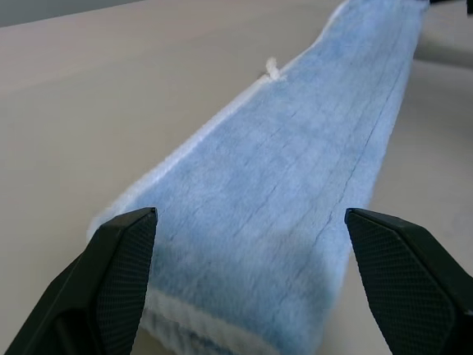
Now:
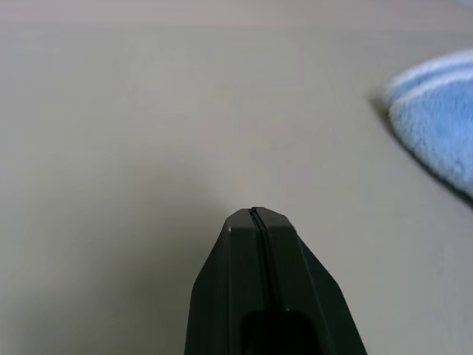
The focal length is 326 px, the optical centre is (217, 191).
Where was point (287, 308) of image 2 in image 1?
on the gripper
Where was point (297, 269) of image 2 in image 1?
on the gripper
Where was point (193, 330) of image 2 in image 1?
on the gripper
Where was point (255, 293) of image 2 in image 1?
on the gripper
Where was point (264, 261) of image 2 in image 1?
on the gripper
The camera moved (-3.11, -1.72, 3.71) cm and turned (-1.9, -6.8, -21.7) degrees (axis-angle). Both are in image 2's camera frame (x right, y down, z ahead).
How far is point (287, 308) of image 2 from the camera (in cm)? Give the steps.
Match in image 1: it moves with the camera, so can't triangulate
Estimated depth ≈ 5.7 cm
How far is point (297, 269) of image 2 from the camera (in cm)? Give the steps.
Match in image 1: it moves with the camera, so can't triangulate
Estimated depth ≈ 6.4 cm
